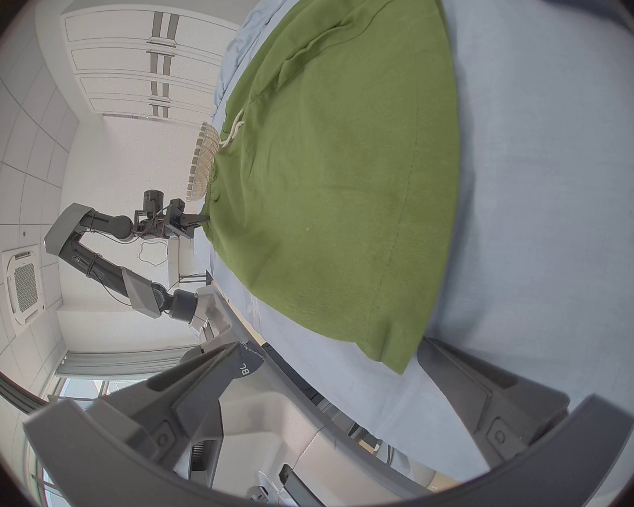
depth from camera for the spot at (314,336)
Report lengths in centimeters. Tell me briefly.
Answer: The spot at (314,336) is at a depth of 14.3 cm.
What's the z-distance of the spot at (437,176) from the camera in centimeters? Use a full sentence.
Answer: By my estimate, the spot at (437,176) is 7.2 cm from the camera.
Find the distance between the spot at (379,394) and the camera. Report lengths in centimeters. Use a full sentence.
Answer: By my estimate, the spot at (379,394) is 9.7 cm from the camera.
